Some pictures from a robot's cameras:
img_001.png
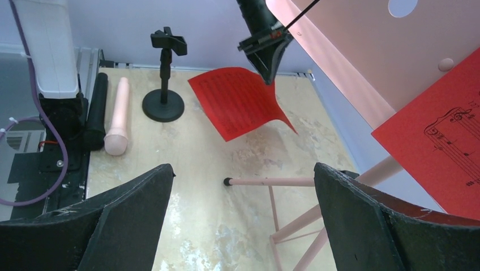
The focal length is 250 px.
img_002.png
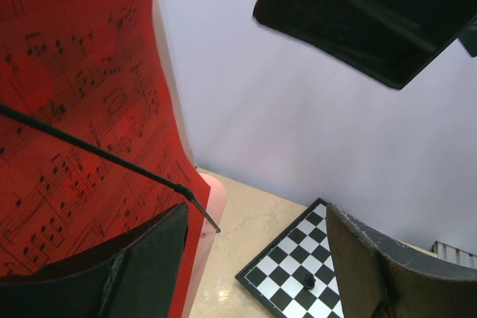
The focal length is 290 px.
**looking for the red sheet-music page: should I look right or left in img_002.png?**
Left.

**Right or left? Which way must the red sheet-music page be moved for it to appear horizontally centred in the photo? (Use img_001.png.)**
Left.

